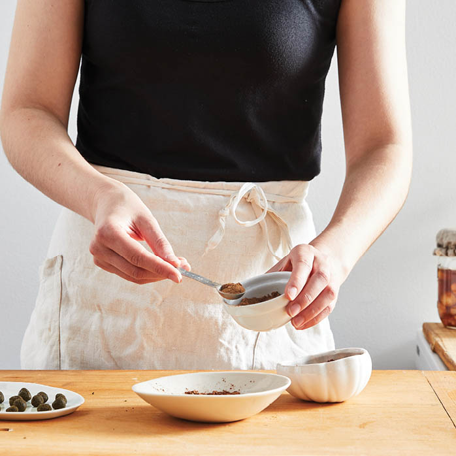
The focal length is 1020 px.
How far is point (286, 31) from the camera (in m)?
1.46
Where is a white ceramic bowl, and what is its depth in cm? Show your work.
Location: (213, 404)
Opposite edges: (140, 396), (289, 385)
Size in pixels = sqrt((289 - 140)**2 + (396 - 385)**2) = 149 px
Physical size ~ 17.0 cm
Depth = focal length * physical size / size in pixels = 1020 * 17.0 / 149 = 116.4 cm
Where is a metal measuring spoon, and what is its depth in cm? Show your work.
Location: (210, 284)
Opposite edges: (178, 268), (241, 297)
Size in pixels = sqrt((241 - 178)**2 + (297 - 268)**2) = 69 px
Physical size ~ 8.7 cm
Depth = focal length * physical size / size in pixels = 1020 * 8.7 / 69 = 128.6 cm
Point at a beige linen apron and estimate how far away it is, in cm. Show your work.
Location: (167, 307)
Opposite edges: (23, 338), (313, 234)
Size in pixels = sqrt((313 - 23)**2 + (338 - 234)**2) = 308 px
Physical size ~ 45.3 cm
Depth = focal length * physical size / size in pixels = 1020 * 45.3 / 308 = 150.0 cm
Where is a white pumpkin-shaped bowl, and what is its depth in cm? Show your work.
Location: (328, 375)
Opposite edges: (277, 373), (372, 368)
Size in pixels = sqrt((372 - 277)**2 + (373 - 368)**2) = 95 px
Physical size ~ 11.5 cm
Depth = focal length * physical size / size in pixels = 1020 * 11.5 / 95 = 123.5 cm
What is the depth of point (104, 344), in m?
1.47
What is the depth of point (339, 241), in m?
1.29
